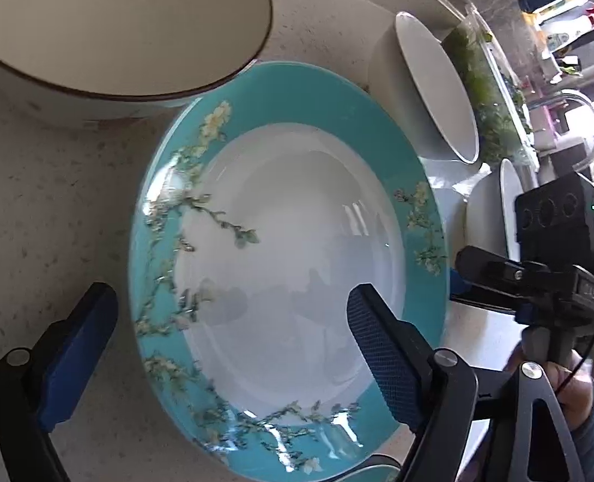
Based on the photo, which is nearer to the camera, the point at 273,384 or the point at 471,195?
the point at 273,384

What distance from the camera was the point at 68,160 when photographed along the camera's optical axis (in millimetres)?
96

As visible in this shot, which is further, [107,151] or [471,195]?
[471,195]

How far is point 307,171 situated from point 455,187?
0.226 m

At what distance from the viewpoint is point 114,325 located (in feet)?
0.306

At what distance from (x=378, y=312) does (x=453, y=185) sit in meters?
0.272

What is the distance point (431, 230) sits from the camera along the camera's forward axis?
0.677 ft

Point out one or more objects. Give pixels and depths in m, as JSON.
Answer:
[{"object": "large teal-rimmed plate", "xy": [287, 274], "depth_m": 0.150}]

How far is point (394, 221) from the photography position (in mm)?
206

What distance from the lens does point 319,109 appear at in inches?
6.22

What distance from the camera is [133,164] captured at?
0.113 meters

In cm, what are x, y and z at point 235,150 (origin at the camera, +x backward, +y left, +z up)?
(-13.2, 2.5, 3.7)

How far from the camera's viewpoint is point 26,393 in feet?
0.157

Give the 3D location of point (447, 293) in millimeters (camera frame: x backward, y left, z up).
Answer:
(-203, -99, -36)

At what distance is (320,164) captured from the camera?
0.169 m

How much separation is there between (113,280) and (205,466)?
8.5 centimetres

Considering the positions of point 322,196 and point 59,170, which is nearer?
point 59,170

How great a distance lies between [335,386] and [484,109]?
0.372 m
